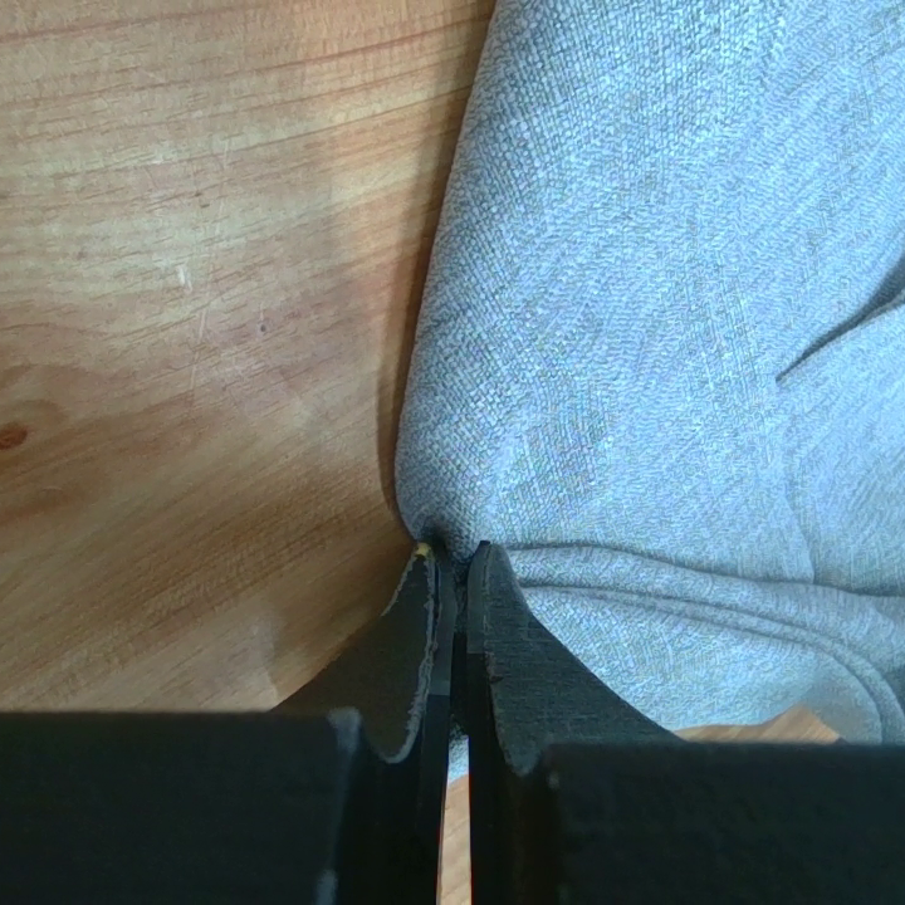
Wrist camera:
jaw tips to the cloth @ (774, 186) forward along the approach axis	7.9 centimeters.
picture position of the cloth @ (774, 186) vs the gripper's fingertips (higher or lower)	Higher.
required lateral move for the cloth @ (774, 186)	Right.
